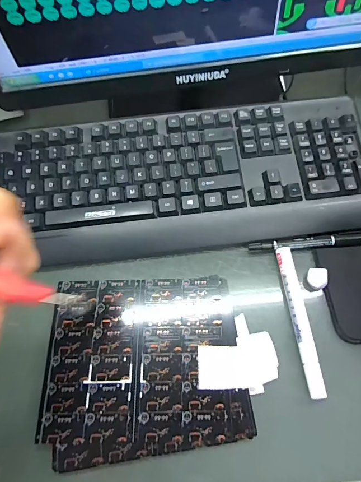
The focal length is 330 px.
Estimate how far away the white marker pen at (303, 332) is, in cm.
32.6
